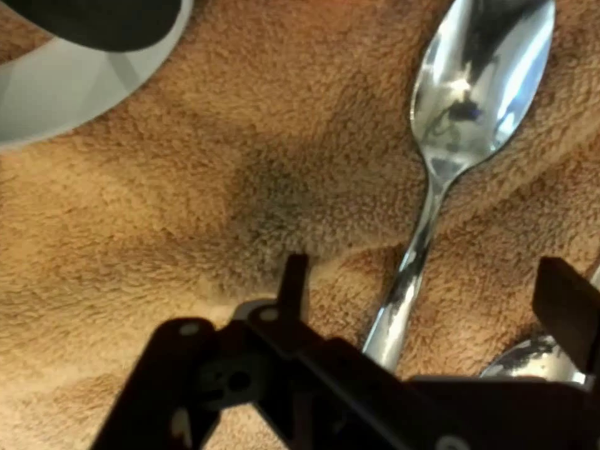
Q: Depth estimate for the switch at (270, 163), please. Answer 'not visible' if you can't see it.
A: not visible
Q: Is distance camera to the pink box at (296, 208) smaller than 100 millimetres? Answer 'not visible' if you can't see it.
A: not visible
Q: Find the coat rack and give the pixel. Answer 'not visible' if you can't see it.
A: not visible
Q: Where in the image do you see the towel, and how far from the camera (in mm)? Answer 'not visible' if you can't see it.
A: (182, 249), 166 millimetres
